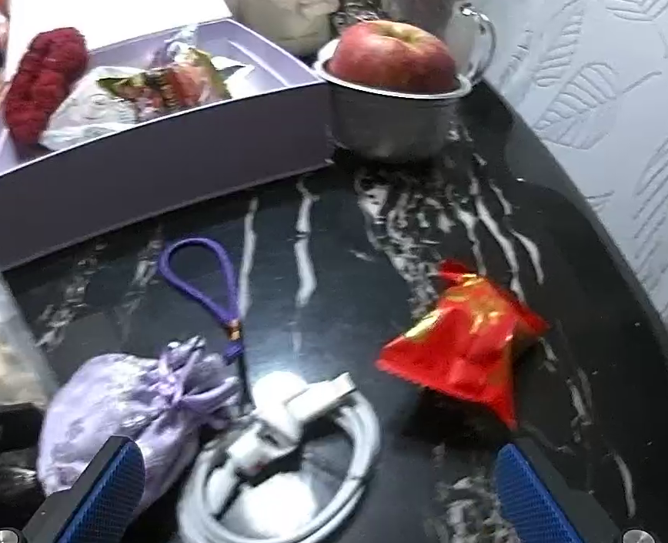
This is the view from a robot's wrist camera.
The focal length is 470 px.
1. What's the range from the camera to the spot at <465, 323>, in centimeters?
That's 16.2 cm.
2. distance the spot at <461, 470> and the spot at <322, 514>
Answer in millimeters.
My estimate is 53 mm.
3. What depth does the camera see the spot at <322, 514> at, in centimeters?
13.5 cm or so.
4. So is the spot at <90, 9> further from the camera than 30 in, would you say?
No.
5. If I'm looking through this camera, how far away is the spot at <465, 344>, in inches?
It's 6.3 in away.
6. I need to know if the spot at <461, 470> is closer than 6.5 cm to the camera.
No.
